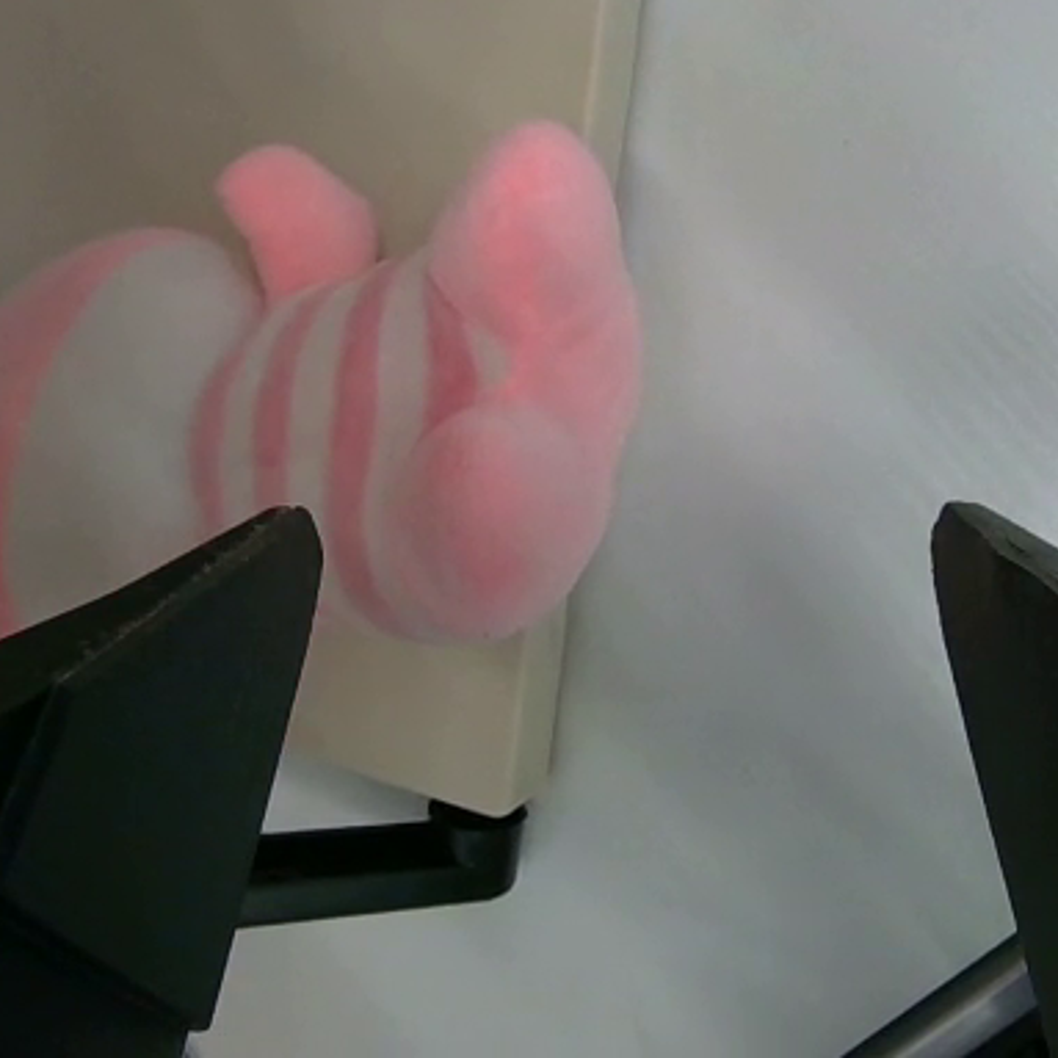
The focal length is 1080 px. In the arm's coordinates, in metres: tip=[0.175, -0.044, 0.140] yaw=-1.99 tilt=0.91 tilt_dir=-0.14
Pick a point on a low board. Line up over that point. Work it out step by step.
Low board: at (133, 64)
Going straight down, the gripper lands at: (803, 467)
Error right in the image ~ -0.180 m
Error up in the image ~ 0.111 m
Image right, in the arm's axes = (cos(yaw), sin(yaw)) = (cos(-1.99), sin(-1.99)) = (-0.407, -0.913)
Image up, in the arm's axes = (-sin(yaw), cos(yaw)) = (0.913, -0.407)
Move = error right * image right + error up * image up = -0.180 * (-0.407, -0.913) + 0.111 * (0.913, -0.407) = (0.175, 0.119) m
Target = tip + move = (0.175, -0.044) + (0.175, 0.119) = (0.350, 0.075) m
Distance to move = sqrt(0.175**2 + 0.119**2) = 0.212 m
Lined up before the move (within 0.02 m)? 0.212 >= 0.02, so no
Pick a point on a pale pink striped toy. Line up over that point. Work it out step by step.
Pale pink striped toy: at (327, 410)
Going straight down, the gripper lands at: (803, 467)
Error right in the image ~ -0.073 m
Error up in the image ~ 0.016 m
Image right, in the arm's axes = (cos(yaw), sin(yaw)) = (cos(-1.99), sin(-1.99)) = (-0.407, -0.913)
Image up, in the arm's axes = (-sin(yaw), cos(yaw)) = (0.913, -0.407)
Move = error right * image right + error up * image up = -0.073 * (-0.407, -0.913) + 0.016 * (0.913, -0.407) = (0.044, 0.060) m
Target = tip + move = (0.175, -0.044) + (0.044, 0.060) = (0.219, 0.016) m
Distance to move = sqrt(0.044**2 + 0.060**2) = 0.074 m
Lined up before the move (within 0.02 m)? 0.074 >= 0.02, so no
